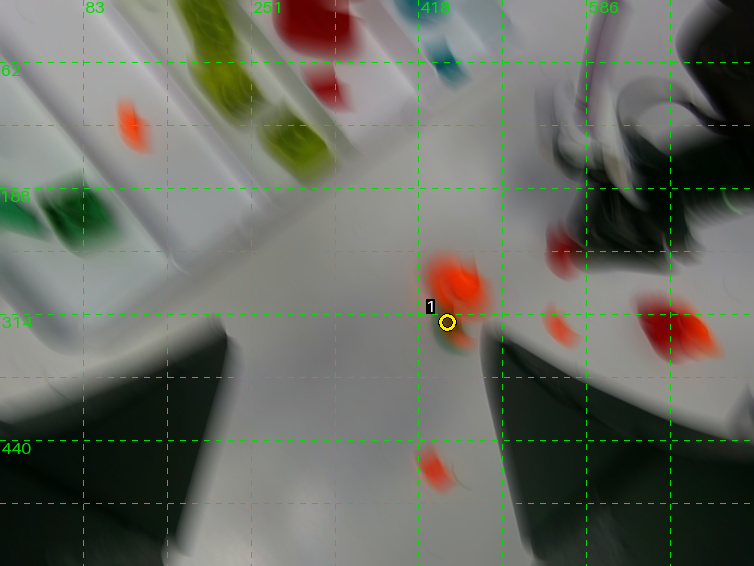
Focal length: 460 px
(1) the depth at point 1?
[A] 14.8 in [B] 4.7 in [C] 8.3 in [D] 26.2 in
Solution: [A] 14.8 in
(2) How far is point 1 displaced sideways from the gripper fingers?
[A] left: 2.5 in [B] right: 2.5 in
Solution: [B] right: 2.5 in
